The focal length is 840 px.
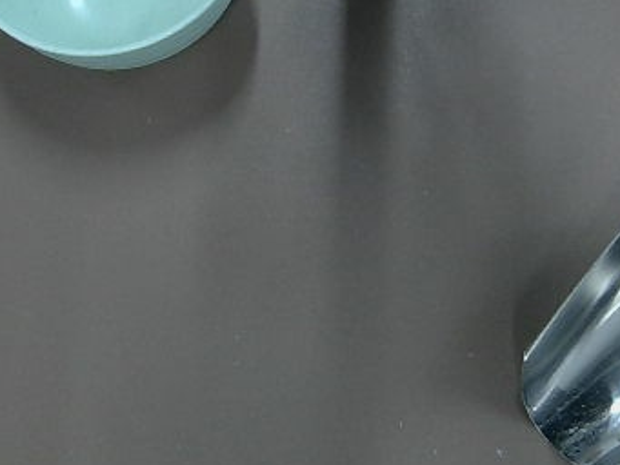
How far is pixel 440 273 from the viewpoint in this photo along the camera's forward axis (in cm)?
38.6

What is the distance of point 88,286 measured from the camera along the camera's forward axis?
397 mm

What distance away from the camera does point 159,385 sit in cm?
38.4

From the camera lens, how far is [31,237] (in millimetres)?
405

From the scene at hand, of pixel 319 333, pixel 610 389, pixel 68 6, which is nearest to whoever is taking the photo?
pixel 610 389

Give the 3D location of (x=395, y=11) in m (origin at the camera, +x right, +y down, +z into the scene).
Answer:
(0.043, -0.111, 0.418)

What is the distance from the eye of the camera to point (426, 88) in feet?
1.34

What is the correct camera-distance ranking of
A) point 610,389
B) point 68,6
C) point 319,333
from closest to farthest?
point 610,389, point 319,333, point 68,6

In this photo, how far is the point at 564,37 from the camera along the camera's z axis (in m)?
0.41

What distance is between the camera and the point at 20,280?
40.0cm

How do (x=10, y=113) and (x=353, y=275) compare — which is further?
(x=10, y=113)

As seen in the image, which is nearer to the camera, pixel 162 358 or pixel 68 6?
pixel 162 358

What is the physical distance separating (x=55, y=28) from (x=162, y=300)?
144 mm

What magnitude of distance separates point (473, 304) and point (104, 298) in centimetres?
17.1

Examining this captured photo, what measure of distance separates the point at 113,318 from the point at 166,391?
42mm

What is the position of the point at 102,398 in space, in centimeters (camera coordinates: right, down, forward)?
(-9.4, 7.5, 38.5)

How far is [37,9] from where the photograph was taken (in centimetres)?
40.7

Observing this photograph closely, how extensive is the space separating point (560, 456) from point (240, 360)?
146mm

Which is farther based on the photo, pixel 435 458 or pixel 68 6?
pixel 68 6

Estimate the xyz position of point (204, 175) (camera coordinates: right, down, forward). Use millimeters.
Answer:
(-51, -28, 405)

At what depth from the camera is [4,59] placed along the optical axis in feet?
1.40

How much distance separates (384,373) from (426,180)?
92 millimetres

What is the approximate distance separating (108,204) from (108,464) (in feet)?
0.39
